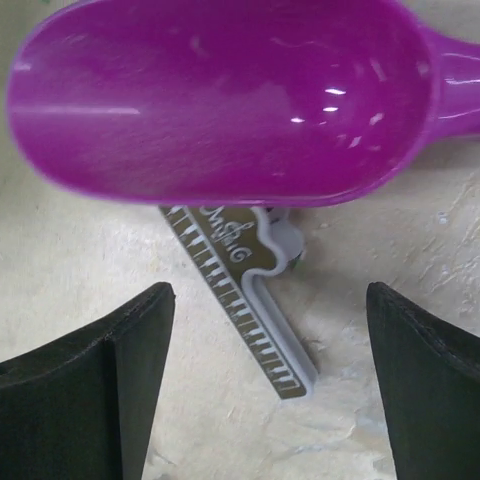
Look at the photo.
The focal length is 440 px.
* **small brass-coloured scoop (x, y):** Small brass-coloured scoop not visible
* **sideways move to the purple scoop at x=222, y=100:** 1.3 cm left
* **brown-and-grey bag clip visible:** Yes
